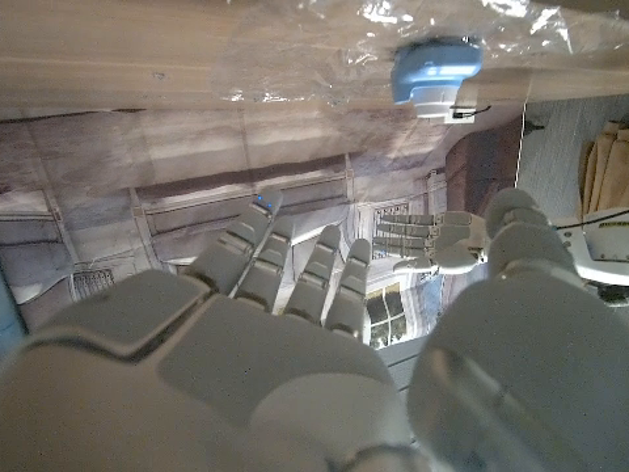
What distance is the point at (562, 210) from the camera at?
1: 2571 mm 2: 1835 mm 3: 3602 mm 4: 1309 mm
2
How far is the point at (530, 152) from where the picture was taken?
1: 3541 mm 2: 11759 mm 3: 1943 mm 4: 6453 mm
3
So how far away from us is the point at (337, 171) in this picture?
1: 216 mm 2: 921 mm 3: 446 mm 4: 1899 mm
2
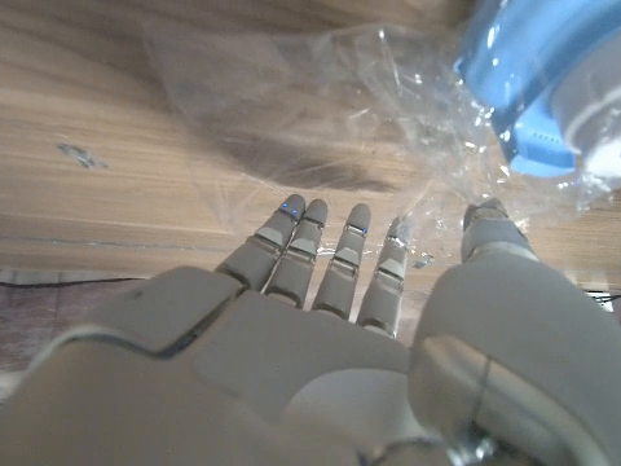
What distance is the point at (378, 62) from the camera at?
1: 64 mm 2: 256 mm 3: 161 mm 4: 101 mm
4
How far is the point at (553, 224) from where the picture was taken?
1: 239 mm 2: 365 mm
1
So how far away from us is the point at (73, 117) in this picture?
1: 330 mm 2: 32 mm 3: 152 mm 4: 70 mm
3
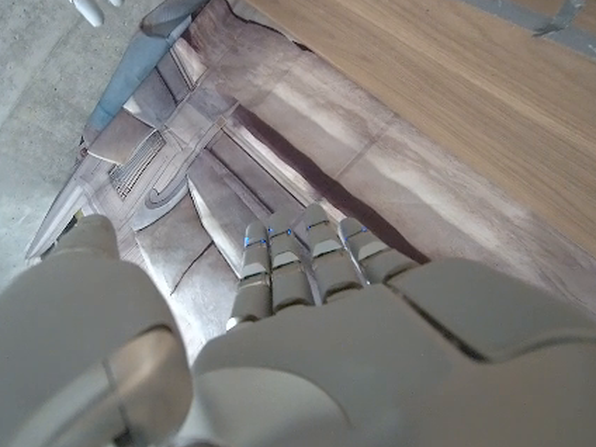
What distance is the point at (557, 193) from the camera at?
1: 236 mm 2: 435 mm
2
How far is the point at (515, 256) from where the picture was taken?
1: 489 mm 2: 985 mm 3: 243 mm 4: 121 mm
1
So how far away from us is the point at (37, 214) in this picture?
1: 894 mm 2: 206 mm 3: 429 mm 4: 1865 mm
1
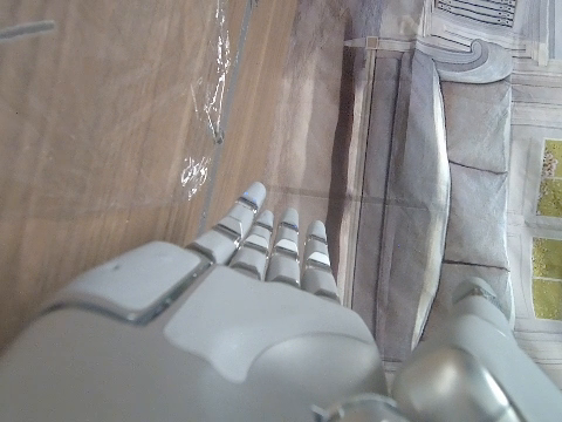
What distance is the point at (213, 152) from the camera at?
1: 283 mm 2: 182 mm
1
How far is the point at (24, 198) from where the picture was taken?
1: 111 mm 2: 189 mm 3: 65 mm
1
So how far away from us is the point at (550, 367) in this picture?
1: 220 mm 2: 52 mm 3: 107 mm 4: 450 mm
4
